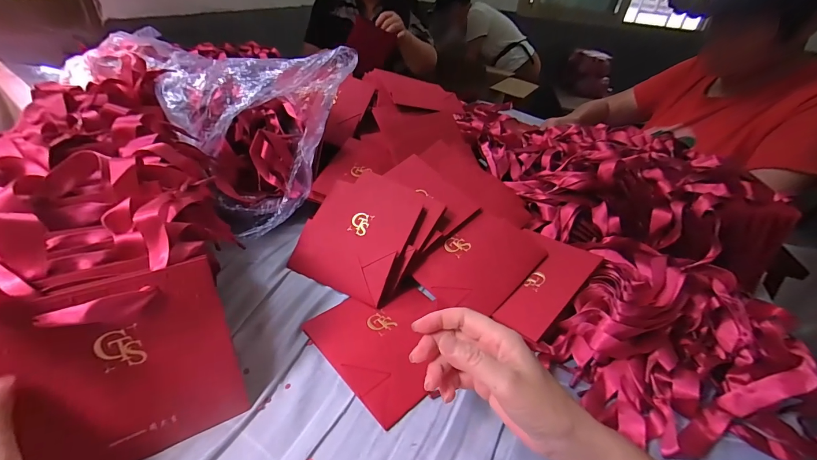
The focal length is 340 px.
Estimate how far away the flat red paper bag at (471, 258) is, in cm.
42.7
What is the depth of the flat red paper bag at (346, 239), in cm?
44.9
